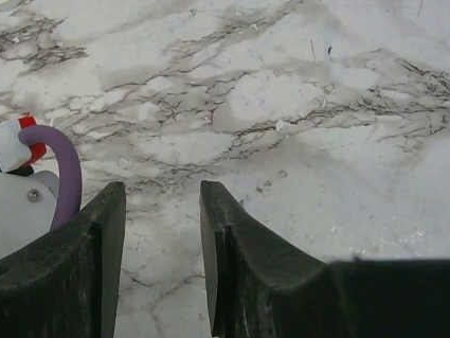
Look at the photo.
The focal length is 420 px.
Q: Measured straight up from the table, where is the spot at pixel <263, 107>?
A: 0.0cm.
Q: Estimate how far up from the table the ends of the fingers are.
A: 14.5cm.
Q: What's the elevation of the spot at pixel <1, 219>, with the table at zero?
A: 14.6cm.
